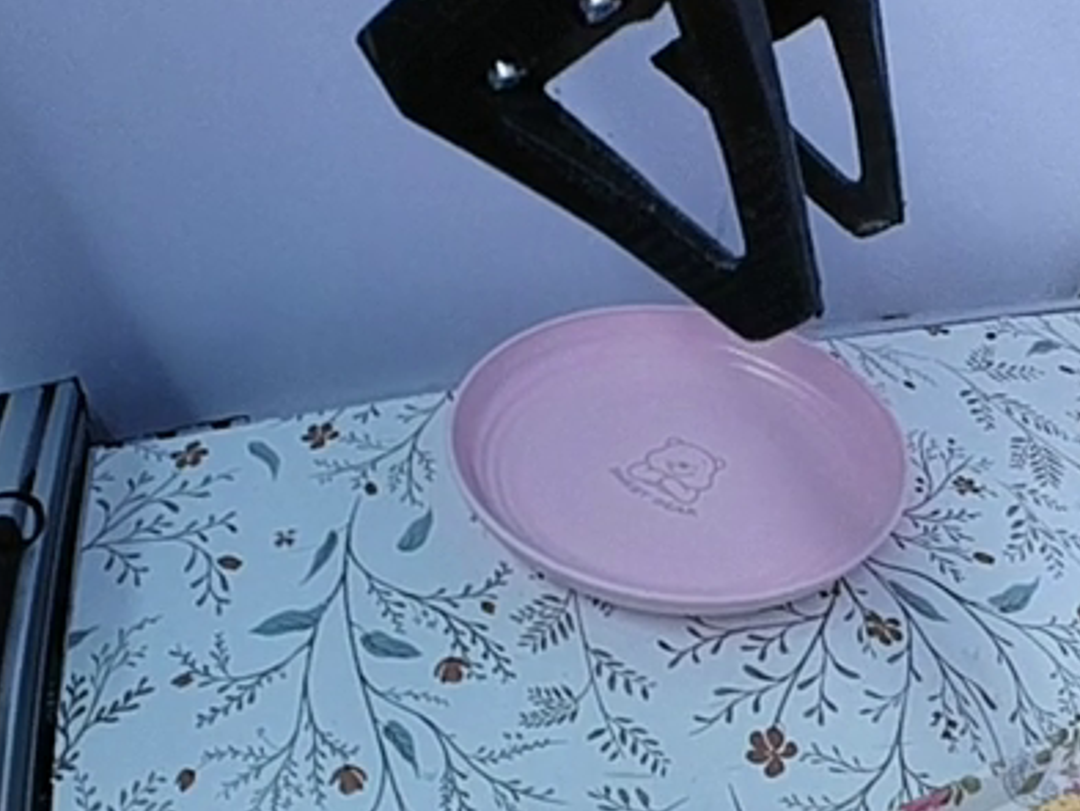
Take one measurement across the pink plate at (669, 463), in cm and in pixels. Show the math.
Actual span ≈ 19.2 cm
Edge pixels: (457, 460), (905, 460)
Apparent span = 905 − 457 = 448 px
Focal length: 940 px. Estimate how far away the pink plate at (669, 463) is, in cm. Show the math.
Distance from the camera = focal length × actual span ÷ apparent span = 940 × 19.2 ÷ 448 = 40.3 cm
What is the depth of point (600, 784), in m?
0.295
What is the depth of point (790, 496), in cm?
38.5
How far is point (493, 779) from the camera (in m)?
0.298
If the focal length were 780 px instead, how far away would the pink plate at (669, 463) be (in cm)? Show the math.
Distance from the camera = focal length × actual span ÷ apparent span = 780 × 19.2 ÷ 448 = 33.4 cm
